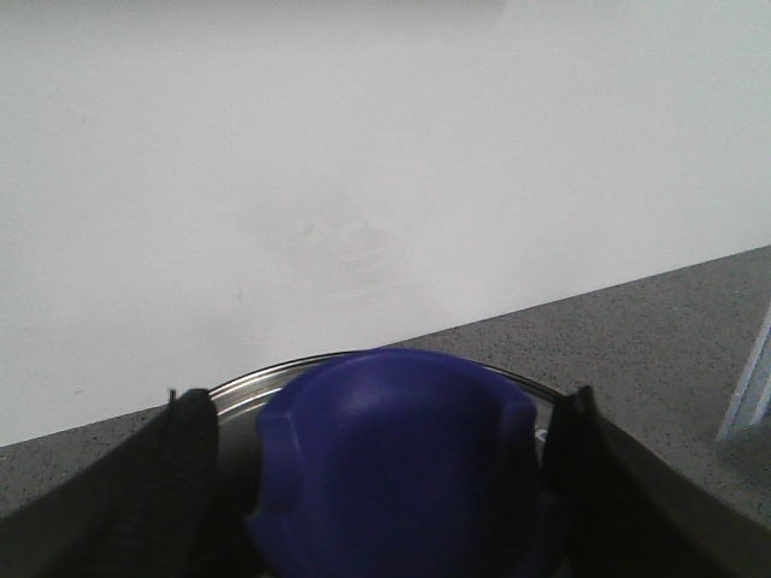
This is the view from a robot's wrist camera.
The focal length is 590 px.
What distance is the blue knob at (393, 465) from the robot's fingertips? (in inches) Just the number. 0.3
